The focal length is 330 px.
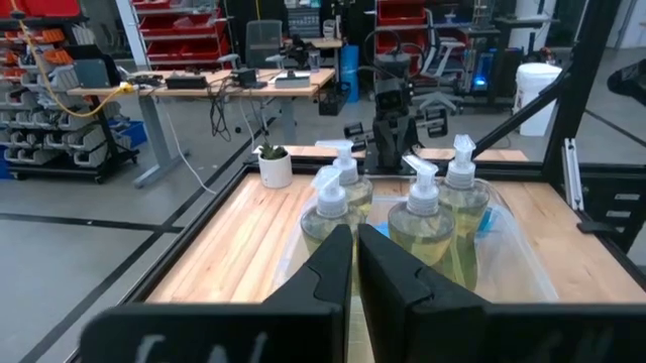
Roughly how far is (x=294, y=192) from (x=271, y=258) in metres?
0.225

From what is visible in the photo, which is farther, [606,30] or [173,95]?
[173,95]

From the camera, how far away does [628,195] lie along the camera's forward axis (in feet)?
2.366

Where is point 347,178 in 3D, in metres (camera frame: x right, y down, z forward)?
(0.024, -0.006, 0.351)

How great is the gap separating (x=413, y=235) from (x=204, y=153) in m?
3.230

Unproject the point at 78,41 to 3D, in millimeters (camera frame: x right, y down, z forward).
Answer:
(-1858, -1076, 2429)

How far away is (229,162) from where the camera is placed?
3.015m

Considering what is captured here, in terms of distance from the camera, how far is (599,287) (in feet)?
1.562

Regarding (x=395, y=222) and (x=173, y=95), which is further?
(x=173, y=95)

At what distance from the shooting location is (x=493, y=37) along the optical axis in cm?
392.4

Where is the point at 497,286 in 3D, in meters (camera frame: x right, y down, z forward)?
(0.213, 0.127, 0.404)

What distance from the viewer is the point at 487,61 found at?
4045 mm

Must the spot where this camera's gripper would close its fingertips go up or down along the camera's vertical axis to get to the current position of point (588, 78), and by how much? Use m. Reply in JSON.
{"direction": "up", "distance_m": 0.227}

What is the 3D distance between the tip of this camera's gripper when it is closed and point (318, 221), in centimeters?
19.3

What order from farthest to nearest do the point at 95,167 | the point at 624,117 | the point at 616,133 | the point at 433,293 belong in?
the point at 624,117 > the point at 616,133 > the point at 95,167 > the point at 433,293

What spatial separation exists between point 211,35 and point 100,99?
261.6 cm

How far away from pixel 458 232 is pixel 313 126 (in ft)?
11.149

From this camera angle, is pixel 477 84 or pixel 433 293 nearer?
pixel 433 293

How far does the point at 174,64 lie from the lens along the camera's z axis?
491.8 centimetres

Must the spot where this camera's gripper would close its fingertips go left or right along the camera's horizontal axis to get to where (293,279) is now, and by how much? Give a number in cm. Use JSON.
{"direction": "left", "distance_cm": 1.7}

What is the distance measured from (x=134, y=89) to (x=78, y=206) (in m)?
1.021

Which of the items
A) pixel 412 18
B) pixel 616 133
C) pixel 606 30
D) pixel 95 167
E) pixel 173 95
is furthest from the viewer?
pixel 412 18

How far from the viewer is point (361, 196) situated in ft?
1.155

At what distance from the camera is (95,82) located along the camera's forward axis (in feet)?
7.697

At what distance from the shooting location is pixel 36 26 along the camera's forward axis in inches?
90.24

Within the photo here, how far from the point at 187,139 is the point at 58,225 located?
1.595m

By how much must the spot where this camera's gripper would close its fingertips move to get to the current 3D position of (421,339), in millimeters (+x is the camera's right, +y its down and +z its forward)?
(6, 7, -55)
